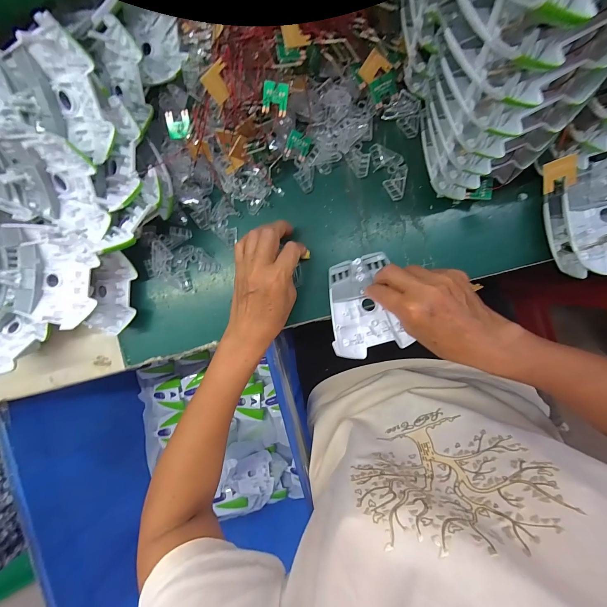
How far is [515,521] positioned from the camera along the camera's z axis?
0.678 ft

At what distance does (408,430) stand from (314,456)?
0.489 feet

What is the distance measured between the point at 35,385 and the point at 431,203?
56.6cm

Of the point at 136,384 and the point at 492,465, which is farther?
the point at 136,384

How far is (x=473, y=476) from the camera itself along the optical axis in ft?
0.833

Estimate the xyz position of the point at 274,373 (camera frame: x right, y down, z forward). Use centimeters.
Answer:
(-4.2, 10.3, 41.9)

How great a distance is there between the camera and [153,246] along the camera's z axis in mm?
348

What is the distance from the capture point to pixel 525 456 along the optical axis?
246mm

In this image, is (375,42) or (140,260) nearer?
(375,42)

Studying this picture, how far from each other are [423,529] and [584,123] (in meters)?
0.367

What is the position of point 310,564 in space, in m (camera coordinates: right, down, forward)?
(0.006, 0.221, 0.243)

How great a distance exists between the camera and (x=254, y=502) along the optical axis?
0.742 m

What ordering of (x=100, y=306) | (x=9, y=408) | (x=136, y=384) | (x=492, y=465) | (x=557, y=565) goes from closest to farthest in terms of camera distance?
(x=557, y=565) < (x=492, y=465) < (x=100, y=306) < (x=9, y=408) < (x=136, y=384)

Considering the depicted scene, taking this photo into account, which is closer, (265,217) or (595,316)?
(265,217)

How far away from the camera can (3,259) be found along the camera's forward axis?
1.063 ft

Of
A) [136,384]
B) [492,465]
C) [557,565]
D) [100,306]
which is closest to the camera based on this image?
[557,565]

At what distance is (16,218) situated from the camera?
32.7 centimetres

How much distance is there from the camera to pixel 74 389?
1.941 ft

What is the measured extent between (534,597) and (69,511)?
72.1 centimetres

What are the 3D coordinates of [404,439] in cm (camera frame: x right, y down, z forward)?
(11.6, 15.7, 33.1)

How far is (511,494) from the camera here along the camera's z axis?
223mm

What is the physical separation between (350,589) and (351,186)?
36.8cm

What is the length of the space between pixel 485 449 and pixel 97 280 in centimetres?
48.0
